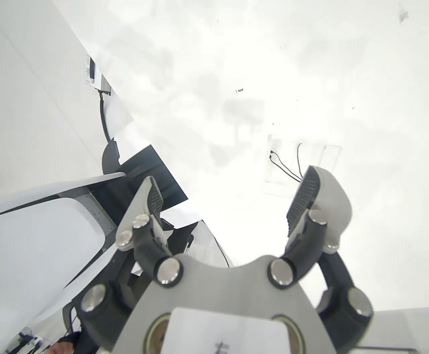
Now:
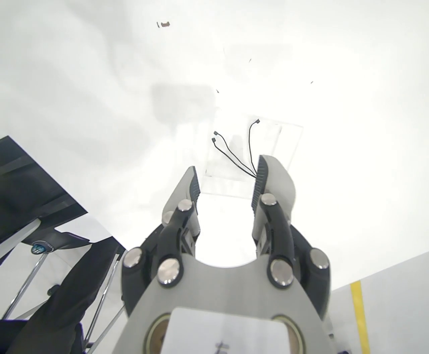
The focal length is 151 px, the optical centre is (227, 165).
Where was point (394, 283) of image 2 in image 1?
out of view
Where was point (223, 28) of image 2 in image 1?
[277, 85]
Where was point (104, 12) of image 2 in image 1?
[208, 90]
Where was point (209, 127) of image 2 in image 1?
[266, 147]
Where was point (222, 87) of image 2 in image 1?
[276, 121]
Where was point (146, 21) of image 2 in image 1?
[230, 91]
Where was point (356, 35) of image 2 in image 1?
[394, 66]
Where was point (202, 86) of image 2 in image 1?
[262, 122]
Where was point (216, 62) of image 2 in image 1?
[272, 106]
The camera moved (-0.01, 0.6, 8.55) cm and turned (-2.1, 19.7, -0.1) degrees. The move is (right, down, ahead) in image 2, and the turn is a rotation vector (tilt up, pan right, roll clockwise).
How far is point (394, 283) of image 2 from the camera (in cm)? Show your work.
Match in image 1: out of view, so can't triangulate
Estimated depth ~ 142.6 cm
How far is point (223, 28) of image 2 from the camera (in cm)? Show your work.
Match in image 1: (277, 85)
Lens distortion: small
With the camera's turn undone = (277, 85) rotated by (2.1, -19.7, 0.1) degrees = (224, 82)
Parallax in y = 82 - 28 = 54 px
Pixels from centre = 82 - 165 = -83 px
Depth = (focal length * move down - pixels from centre * move ahead) / parallax = (151 * 0.6 - (-83) * 8.55) / 54 = (90.6 - (-709.65)) / 54 = 800.25 / 54 = 14.8 cm
